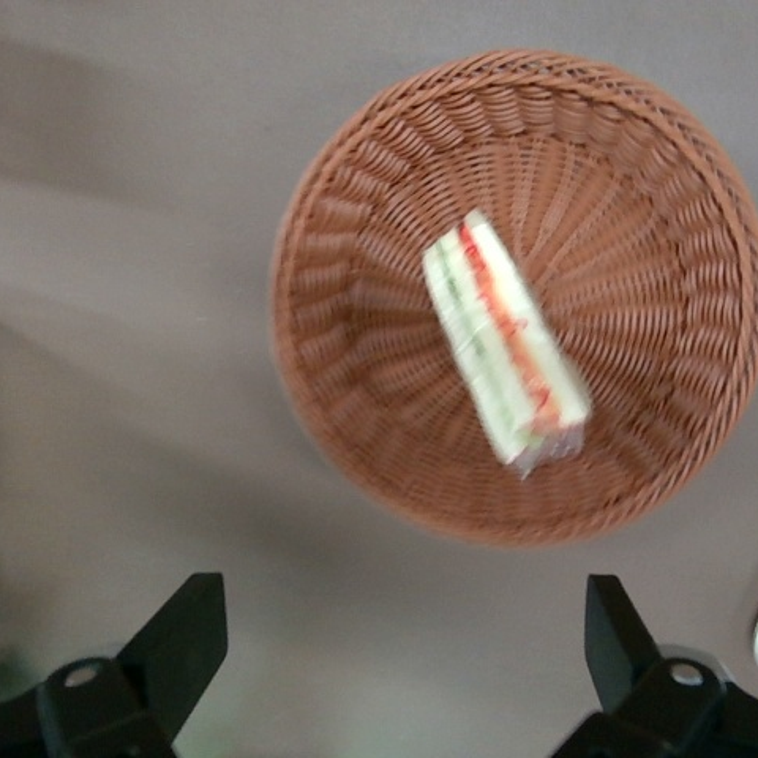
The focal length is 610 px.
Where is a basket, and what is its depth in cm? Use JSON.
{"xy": [341, 379], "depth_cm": 41.1}
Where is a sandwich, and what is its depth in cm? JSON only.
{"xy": [506, 348], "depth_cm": 31.1}
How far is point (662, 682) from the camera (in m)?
0.10
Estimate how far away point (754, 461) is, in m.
0.42
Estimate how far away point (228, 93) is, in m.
0.39
